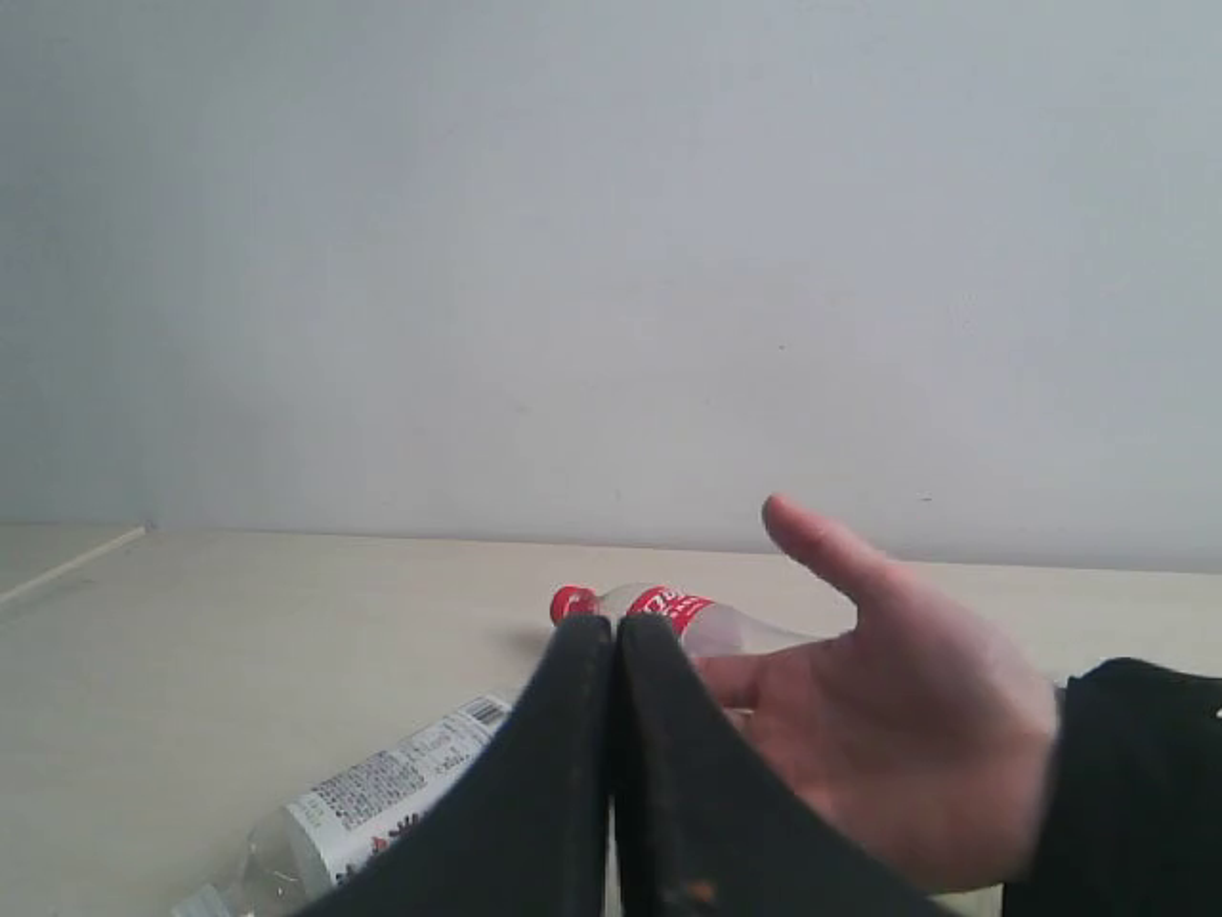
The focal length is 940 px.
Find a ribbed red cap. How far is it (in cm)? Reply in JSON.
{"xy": [579, 597], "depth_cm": 63.4}
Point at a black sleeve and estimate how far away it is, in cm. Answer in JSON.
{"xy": [1131, 839], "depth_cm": 22.4}
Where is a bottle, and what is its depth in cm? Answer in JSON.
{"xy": [312, 845], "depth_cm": 41.0}
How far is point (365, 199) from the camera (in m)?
0.798
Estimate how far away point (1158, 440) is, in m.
0.617
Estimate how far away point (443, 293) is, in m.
0.802
